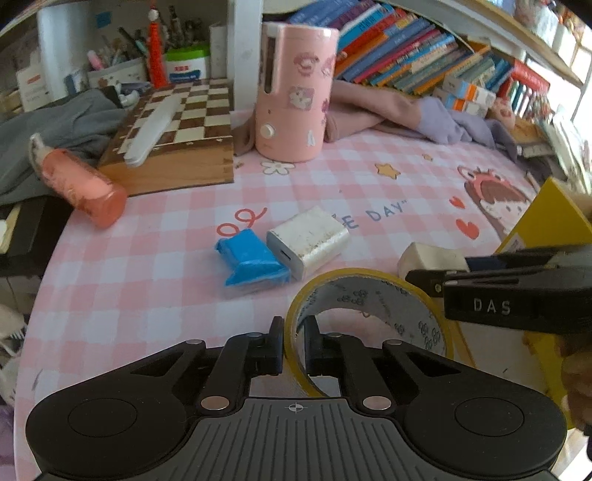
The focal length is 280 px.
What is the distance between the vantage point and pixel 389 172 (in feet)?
1.051

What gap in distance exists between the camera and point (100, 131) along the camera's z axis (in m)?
0.252

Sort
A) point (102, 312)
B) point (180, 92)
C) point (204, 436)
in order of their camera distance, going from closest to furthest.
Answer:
1. point (204, 436)
2. point (102, 312)
3. point (180, 92)

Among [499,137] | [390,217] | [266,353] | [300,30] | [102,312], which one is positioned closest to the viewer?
[266,353]

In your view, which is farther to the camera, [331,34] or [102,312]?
[331,34]

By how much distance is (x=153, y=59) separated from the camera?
0.977ft

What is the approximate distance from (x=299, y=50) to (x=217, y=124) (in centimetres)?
11.8

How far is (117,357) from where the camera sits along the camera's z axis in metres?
0.149

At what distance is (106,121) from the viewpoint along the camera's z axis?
0.264 metres

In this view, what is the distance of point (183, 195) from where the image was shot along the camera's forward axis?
0.830 ft

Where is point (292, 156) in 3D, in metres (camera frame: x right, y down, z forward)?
(-0.006, -0.111, 0.299)

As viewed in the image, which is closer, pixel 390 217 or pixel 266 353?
pixel 266 353

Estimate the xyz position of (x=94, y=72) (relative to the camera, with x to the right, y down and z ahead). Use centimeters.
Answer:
(-43.1, -38.7, 36.5)

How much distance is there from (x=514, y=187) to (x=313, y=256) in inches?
17.43

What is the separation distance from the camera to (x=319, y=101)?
0.846ft

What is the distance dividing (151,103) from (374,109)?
0.330 m

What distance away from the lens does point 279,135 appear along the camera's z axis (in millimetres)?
280

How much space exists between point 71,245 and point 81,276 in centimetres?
4.7

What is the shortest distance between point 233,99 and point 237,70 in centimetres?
5.0

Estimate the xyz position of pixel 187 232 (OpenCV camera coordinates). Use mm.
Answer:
(-95, -20, 224)

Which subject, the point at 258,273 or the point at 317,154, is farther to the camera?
the point at 317,154

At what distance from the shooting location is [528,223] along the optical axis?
0.188m

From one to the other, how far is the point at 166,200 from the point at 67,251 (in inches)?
4.49
